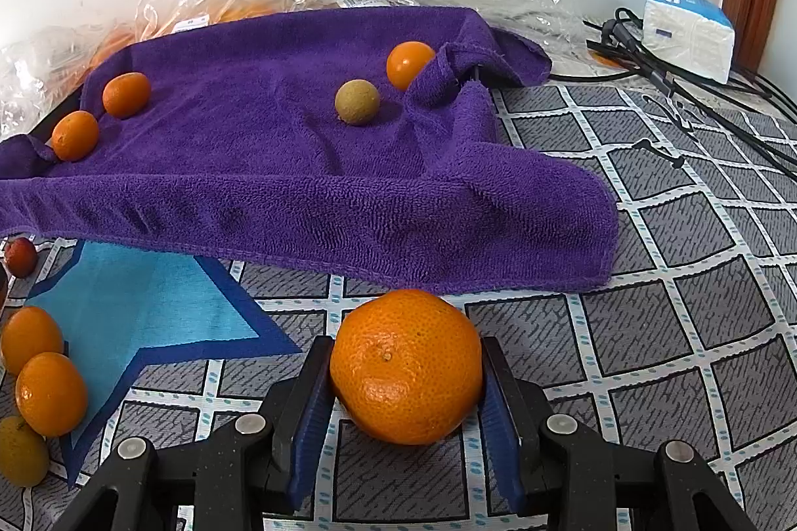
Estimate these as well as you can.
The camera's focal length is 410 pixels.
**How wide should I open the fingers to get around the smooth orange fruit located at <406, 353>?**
3.8 cm, roughly.

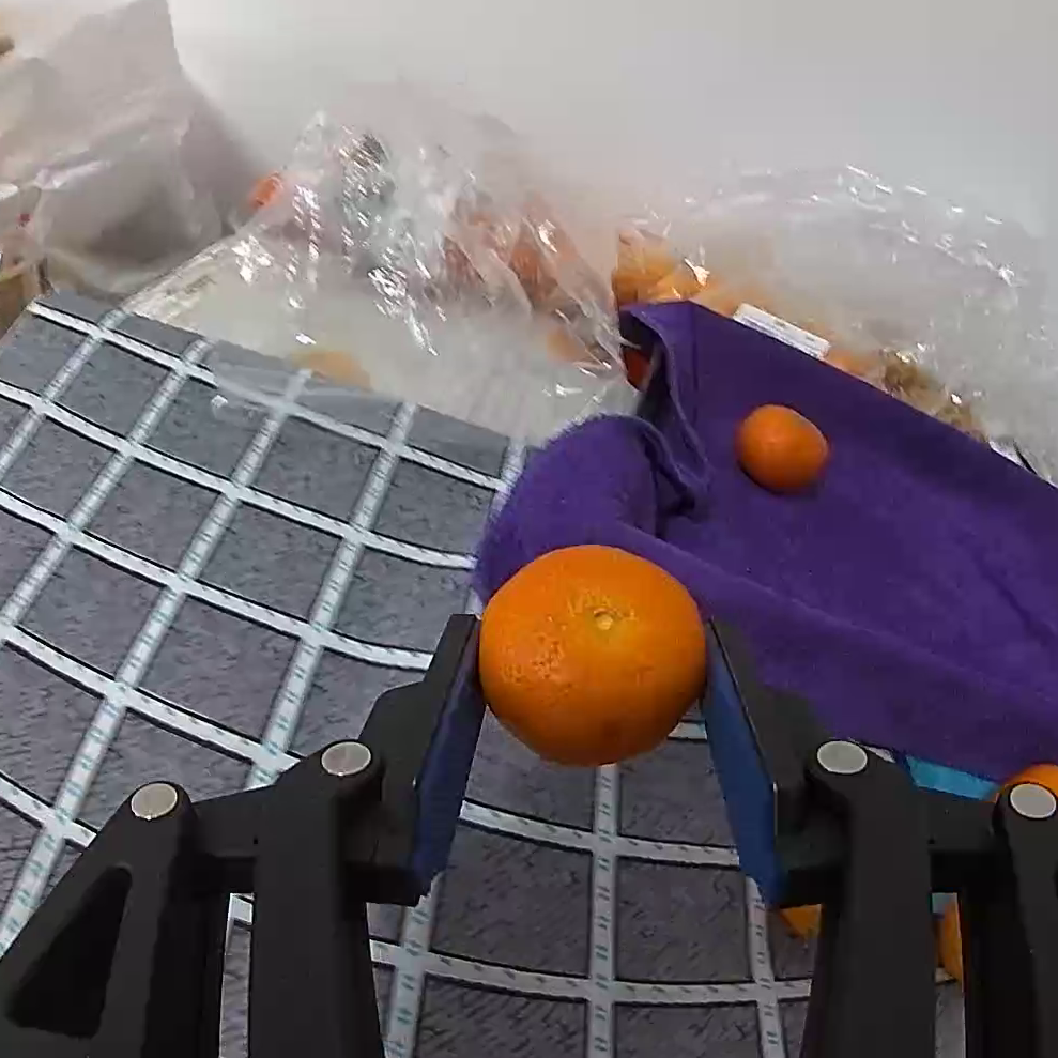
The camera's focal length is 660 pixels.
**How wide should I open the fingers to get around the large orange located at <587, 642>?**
3.7 cm, roughly.

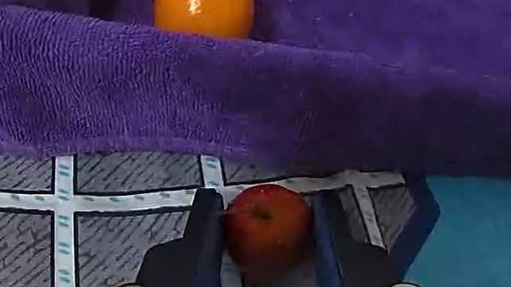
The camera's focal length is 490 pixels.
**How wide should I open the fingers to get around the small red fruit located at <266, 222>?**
2.0 cm, roughly.

